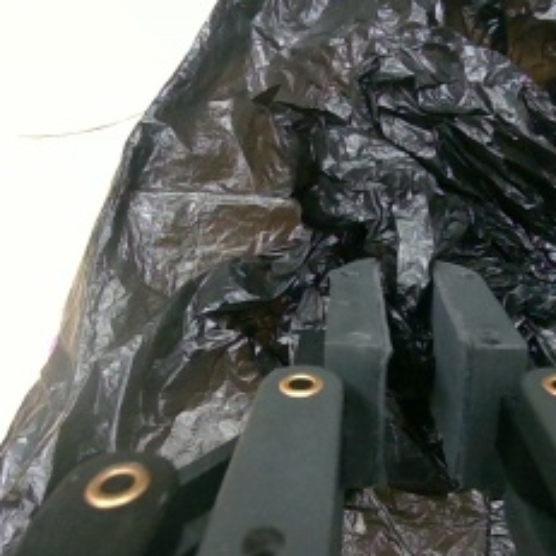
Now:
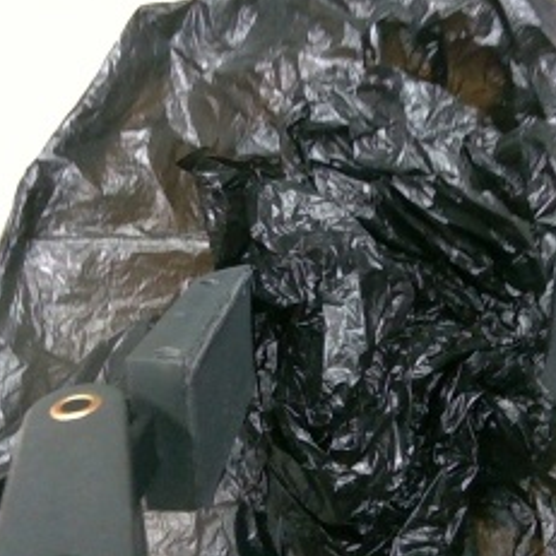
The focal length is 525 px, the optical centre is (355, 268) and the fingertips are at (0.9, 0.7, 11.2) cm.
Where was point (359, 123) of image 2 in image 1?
[424, 76]
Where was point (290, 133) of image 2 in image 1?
[360, 84]
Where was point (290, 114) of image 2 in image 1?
[361, 67]
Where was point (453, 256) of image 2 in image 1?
[507, 191]
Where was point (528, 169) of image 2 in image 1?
out of view
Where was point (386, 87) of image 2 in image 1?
[448, 48]
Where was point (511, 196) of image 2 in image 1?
out of view
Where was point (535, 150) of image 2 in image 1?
out of view
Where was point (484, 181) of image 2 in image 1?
[539, 126]
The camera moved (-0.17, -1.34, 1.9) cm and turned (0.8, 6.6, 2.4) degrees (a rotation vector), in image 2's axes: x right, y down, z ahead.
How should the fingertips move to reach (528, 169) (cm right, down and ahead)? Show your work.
Match in image 1: out of view, so can't triangulate
Depth by eye ≈ 16.7 cm
Right of the camera = (x - centre x) · depth / focal length = (528 - 355) · 16.7 / 525 = 5.5 cm
Down from the camera = (y - centre y) · depth / focal length = (169 - 268) · 16.7 / 525 = -3.1 cm
From the fingertips = (right, down, depth) - fingertips = (5.5, -3.1, 16.7) - (0.9, 0.7, 11.2) = (4.6, -3.8, 5.5) cm
Between the fingers? no
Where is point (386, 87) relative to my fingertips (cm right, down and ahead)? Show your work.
Match in image 1: (448, 48)
Lens distortion: too large to triangulate
Depth by eye ≈ 17.5 cm
Right of the camera = (x - centre x) · depth / focal length = (386 - 355) · 17.5 / 525 = 1.0 cm
Down from the camera = (y - centre y) · depth / focal length = (87 - 268) · 17.5 / 525 = -6.0 cm
From the fingertips = (right, down, depth) - fingertips = (1.0, -6.0, 17.5) - (0.9, 0.7, 11.2) = (0.1, -6.7, 6.3) cm
Between the fingers? no
